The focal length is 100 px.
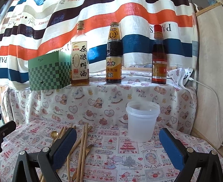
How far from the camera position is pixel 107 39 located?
365mm

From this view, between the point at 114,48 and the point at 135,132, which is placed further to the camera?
the point at 114,48

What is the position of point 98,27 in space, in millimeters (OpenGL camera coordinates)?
(-57, 261, -343)

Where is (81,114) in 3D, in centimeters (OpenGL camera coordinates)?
(-11.3, -8.3, -34.5)

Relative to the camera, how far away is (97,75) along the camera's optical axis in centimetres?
43.8

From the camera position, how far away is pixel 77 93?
13.21 inches

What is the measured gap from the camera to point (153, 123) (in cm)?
24.0

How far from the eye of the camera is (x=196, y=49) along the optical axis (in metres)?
0.26

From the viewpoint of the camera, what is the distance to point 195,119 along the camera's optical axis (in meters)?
0.29

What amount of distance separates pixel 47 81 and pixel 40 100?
104 mm

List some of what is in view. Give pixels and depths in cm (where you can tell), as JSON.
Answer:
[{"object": "gold fork", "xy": [89, 148], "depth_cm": 22.7}, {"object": "clear plastic cup", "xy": [142, 121]}]

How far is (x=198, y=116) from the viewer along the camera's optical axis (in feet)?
0.89

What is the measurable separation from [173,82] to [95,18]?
0.45 m

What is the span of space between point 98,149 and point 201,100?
1.329 ft

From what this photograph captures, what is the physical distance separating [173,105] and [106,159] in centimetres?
30.2

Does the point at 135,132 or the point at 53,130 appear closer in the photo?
the point at 135,132

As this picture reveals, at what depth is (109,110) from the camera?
34.1 centimetres
